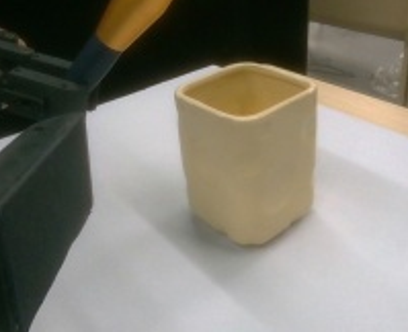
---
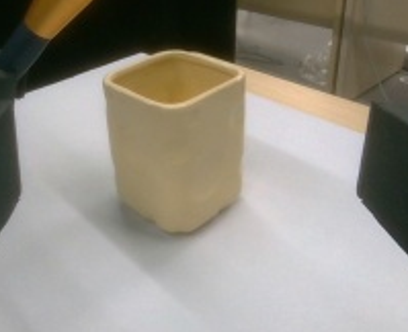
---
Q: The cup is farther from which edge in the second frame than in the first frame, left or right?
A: right
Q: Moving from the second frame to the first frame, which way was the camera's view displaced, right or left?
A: left
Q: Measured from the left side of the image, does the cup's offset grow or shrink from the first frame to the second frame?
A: shrink
